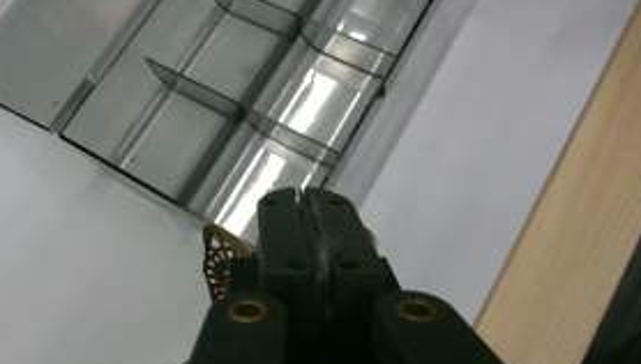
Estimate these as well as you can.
The depth of the surface at (637, 217) is twenty-eight centimetres.
The straight-line distance between the surface at (639, 3) and the surface at (572, 270) is sixteen centimetres.
The z-distance from the camera to the surface at (584, 222) is twenty-seven centimetres.
